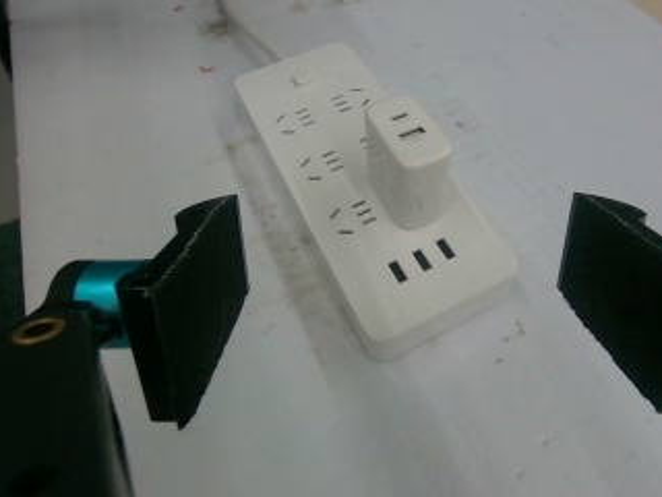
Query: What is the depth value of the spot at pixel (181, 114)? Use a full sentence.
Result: The camera sees the spot at pixel (181, 114) at a depth of 33.7cm.
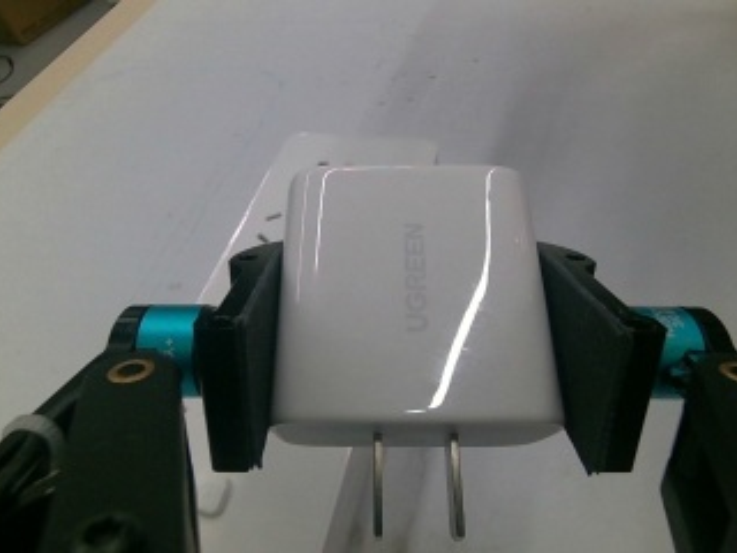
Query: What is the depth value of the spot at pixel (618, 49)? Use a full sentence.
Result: The camera sees the spot at pixel (618, 49) at a depth of 34.9cm.
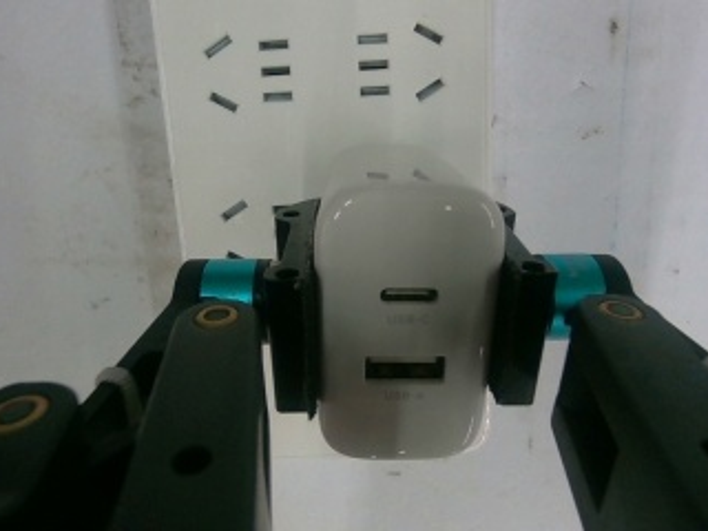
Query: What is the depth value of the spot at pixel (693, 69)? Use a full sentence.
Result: The camera sees the spot at pixel (693, 69) at a depth of 14.8cm.
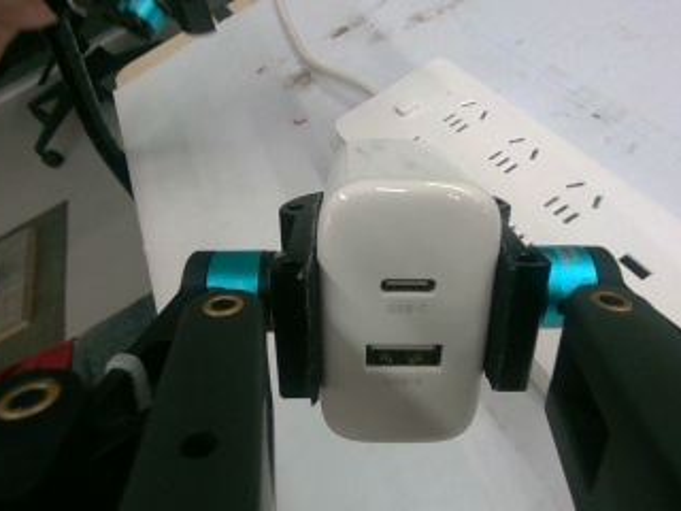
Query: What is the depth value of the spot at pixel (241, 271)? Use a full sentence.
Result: The camera sees the spot at pixel (241, 271) at a depth of 9.5cm.
